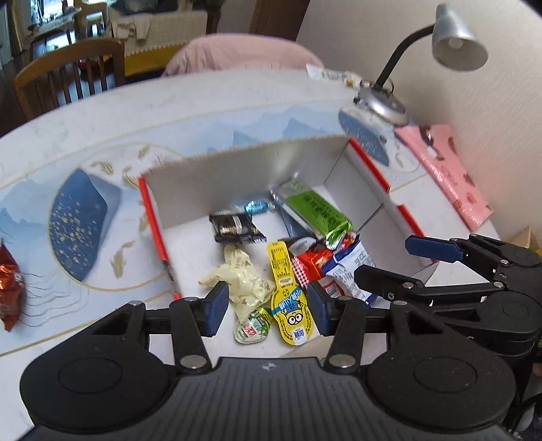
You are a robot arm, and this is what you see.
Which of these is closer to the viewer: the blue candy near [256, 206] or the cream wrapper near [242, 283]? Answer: The cream wrapper.
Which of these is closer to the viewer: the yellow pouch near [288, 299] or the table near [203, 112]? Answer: The yellow pouch.
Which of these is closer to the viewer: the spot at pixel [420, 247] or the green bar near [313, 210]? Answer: The spot at pixel [420, 247].
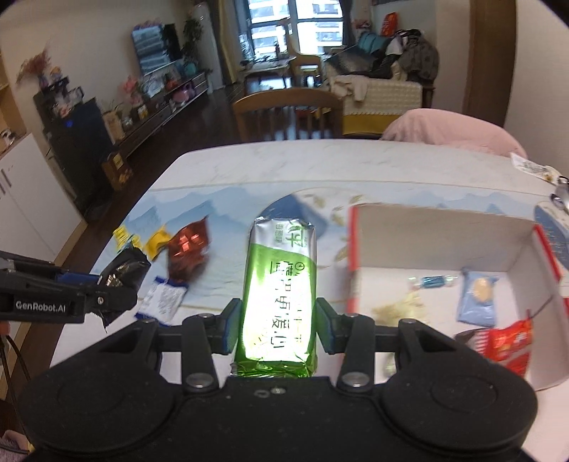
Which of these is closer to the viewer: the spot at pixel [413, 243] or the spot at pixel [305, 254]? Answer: The spot at pixel [305, 254].
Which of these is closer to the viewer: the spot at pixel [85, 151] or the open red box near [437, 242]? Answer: The open red box near [437, 242].
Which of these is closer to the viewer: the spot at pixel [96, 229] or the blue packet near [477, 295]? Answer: The blue packet near [477, 295].
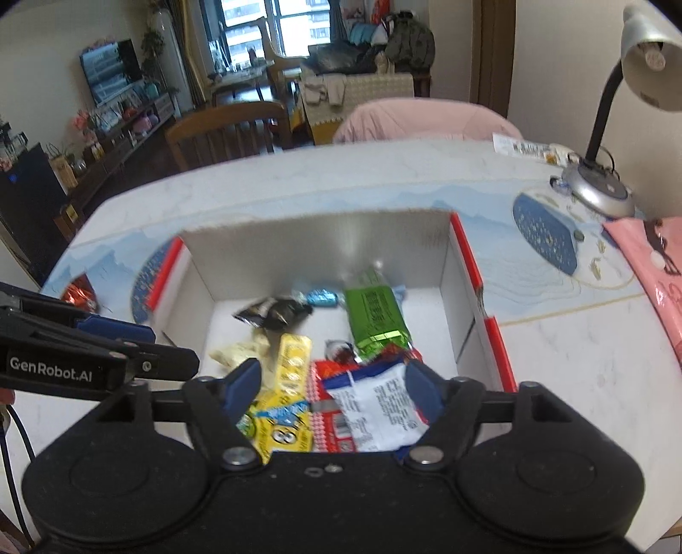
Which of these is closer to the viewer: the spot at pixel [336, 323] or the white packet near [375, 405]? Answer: The white packet near [375, 405].
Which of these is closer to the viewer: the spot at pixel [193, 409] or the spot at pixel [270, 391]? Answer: The spot at pixel [193, 409].
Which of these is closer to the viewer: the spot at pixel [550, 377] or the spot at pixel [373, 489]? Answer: The spot at pixel [373, 489].
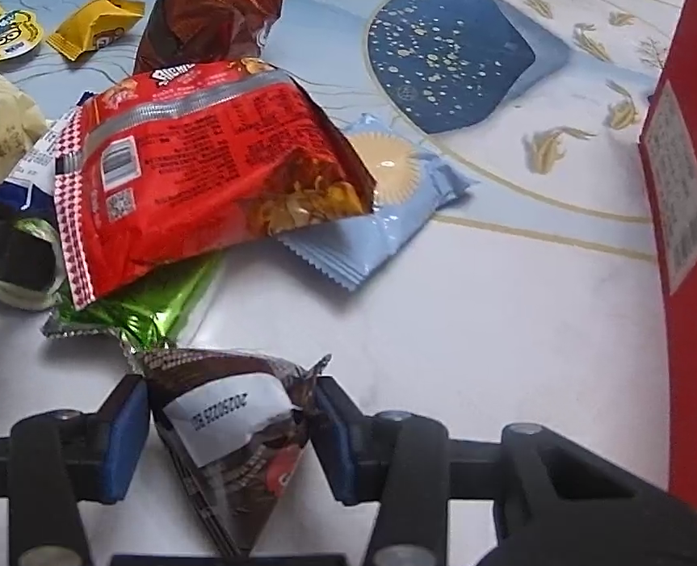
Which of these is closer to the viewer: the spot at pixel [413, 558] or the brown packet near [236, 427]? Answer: The spot at pixel [413, 558].
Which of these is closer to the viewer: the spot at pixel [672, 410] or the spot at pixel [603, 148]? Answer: The spot at pixel [672, 410].
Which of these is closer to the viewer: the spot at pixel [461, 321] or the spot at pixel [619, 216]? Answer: The spot at pixel [461, 321].
